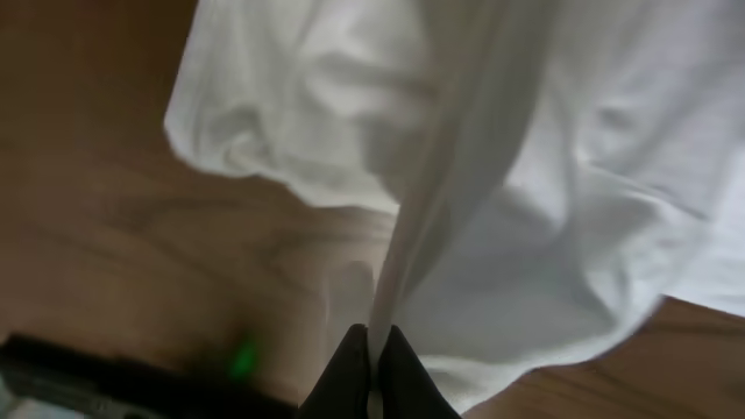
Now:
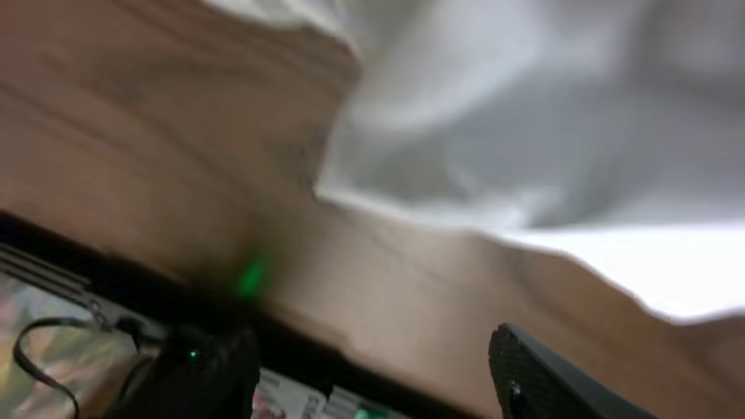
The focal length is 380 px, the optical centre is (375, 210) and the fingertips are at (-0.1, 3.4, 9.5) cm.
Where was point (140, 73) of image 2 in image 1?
[152, 210]
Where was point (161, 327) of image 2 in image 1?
[164, 418]
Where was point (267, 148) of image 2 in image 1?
[248, 251]
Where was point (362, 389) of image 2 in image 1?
out of view
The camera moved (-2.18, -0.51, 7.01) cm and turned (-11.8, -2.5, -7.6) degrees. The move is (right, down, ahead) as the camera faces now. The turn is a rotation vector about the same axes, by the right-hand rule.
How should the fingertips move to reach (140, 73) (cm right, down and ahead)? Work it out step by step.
Match in image 1: (152, 210)
Lens distortion: small
Corrected for the turn = (152, 210) rotated by (11.8, 2.5, 7.6) degrees = (175, 103)
Disparity in x = 175 - 140 = 35 px
Pixels from centre = 175 - 375 = -200 px
Depth = (focal length * move right - pixels from centre * move ahead) / disparity = (380 * (-2.18) - (-200) * 7.01) / 35 = (-828.4 - (-1402)) / 35 = 573.6 / 35 = 16.4 cm
Right of the camera ~ -10.4 cm
Down from the camera ~ -5.9 cm
Offset = (right, down, depth) - fingertips = (-10.4, -5.9, 16.4) - (-0.1, 3.4, 9.5) = (-10.3, -9.3, 6.9) cm
Between the fingers? no
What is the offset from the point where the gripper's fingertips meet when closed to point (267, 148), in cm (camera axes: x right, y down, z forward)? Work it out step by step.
Match in image 1: (248, 251)
Lens distortion: small
Corrected for the turn = (248, 251) rotated by (11.8, 2.5, 7.6) degrees = (267, 157)
Disparity in y = 157 - 148 = 9 px, too small to triangulate
Depth by eye ~ 17.8 cm
Right of the camera = (x - centre x) * depth / focal length = (267 - 375) * 17.8 / 380 = -5.1 cm
Down from the camera = (y - centre y) * depth / focal length = (148 - 210) * 17.8 / 380 = -2.9 cm
Offset = (right, down, depth) - fingertips = (-5.1, -2.9, 17.8) - (-0.1, 3.4, 9.5) = (-5.0, -6.3, 8.3) cm
Between the fingers? no
